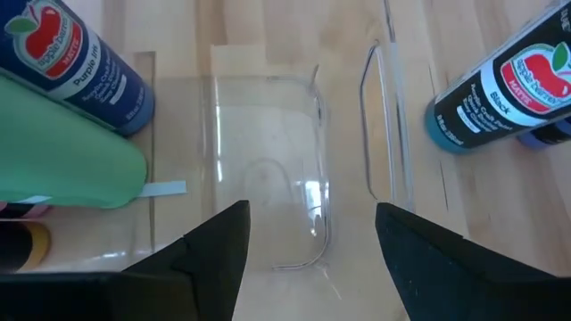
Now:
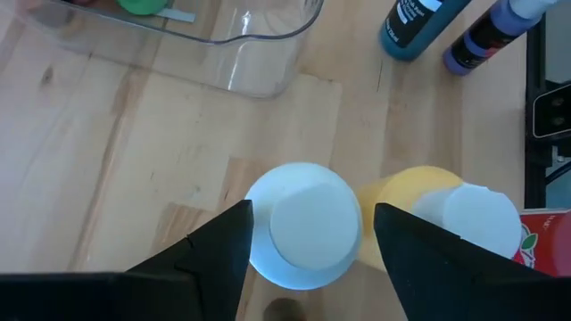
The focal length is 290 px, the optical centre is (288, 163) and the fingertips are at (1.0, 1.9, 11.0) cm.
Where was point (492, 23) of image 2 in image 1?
out of view
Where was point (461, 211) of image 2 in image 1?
out of view
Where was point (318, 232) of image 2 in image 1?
out of view
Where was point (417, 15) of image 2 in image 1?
[500, 128]
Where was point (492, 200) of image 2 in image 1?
out of view
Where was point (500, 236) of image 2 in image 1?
out of view
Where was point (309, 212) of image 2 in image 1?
out of view
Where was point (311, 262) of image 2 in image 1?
out of view
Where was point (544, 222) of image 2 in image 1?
out of view
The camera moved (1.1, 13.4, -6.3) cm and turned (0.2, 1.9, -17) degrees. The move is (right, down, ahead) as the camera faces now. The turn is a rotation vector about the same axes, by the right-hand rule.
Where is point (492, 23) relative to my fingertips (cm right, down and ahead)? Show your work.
In image 1: out of view, so can't triangulate
Depth by eye ≈ 22.8 cm
Right of the camera ≈ 16.4 cm
Down from the camera ≈ -11.2 cm
Offset = (right, down, depth) - fingertips = (16.4, -11.2, 22.8) - (1.0, 1.9, 11.0) = (15.4, -13.1, 11.8) cm
Between the fingers? no
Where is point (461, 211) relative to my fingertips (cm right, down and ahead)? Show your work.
In image 1: out of view, so can't triangulate
Depth by eye ≈ 9.4 cm
Right of the camera = (x - centre x) × depth / focal length = (461 - 288) × 9.4 / 290 = 5.6 cm
Down from the camera = (y - centre y) × depth / focal length = (211 - 163) × 9.4 / 290 = 1.6 cm
Offset = (right, down, depth) - fingertips = (5.6, 1.6, 9.4) - (1.0, 1.9, 11.0) = (4.6, -0.3, -1.6) cm
Between the fingers? maybe
